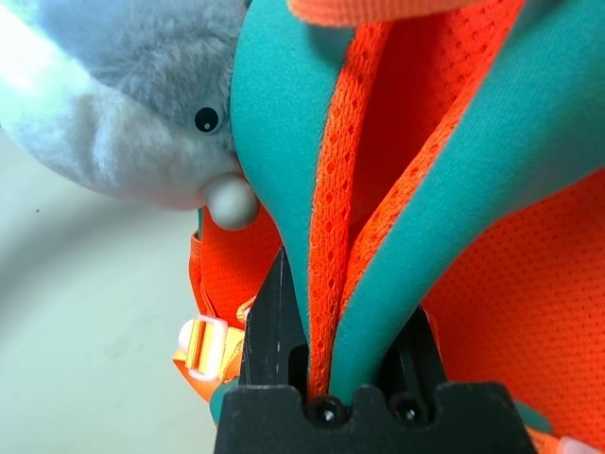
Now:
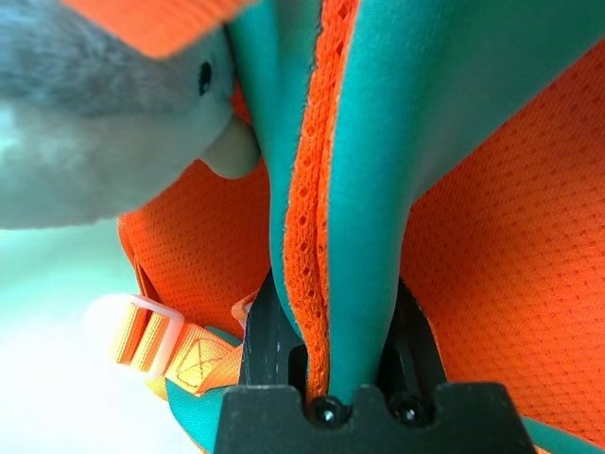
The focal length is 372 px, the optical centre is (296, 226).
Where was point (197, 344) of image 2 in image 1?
hidden
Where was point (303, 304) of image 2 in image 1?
moved
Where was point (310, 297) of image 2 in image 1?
moved
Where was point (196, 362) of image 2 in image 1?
hidden
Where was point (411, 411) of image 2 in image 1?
on the gripper
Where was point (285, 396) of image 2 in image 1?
on the gripper
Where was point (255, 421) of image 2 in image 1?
on the gripper
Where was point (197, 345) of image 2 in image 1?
hidden
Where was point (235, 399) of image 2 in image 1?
on the gripper
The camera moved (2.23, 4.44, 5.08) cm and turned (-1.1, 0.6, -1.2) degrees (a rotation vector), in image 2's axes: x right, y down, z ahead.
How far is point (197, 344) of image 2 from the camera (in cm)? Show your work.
In image 1: hidden, so can't triangulate
Estimated depth ≈ 12.5 cm
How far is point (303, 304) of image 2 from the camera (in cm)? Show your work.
In image 1: it moved, so can't triangulate
Estimated depth ≈ 7.0 cm
